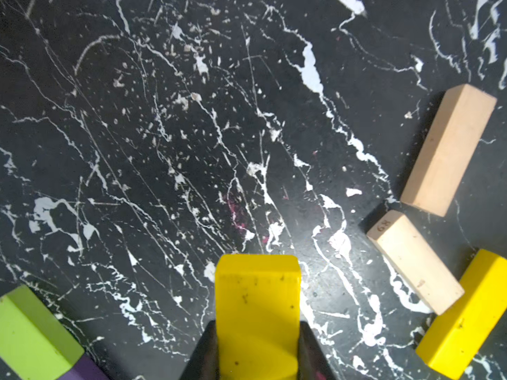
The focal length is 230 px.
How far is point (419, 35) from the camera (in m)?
0.15
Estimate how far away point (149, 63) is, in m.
0.14
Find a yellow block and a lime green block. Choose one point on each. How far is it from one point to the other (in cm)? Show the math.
Yellow block: at (493, 278), depth ≈ 16.3 cm
Lime green block: at (17, 324), depth ≈ 14.6 cm
Difference in the image plane ≈ 31.6 cm
Depth difference = 16.3 - 14.6 = 1.7 cm
Distance = sqrt(difference in the image plane^2 + depth difference^2) = sqrt(31.6^2 + 1.7^2) = 31.6 cm
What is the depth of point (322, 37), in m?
0.15
